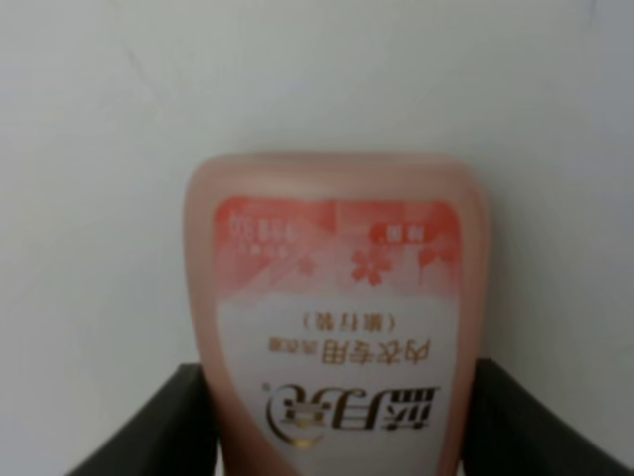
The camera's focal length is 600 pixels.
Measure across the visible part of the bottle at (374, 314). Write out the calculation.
Real size ≈ 5.5 cm
Endpoints: (192, 314), (482, 314)
Size in pixels = 482 − 192 = 290 px
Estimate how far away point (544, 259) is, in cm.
13.3
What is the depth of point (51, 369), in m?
0.145
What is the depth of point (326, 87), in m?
0.127
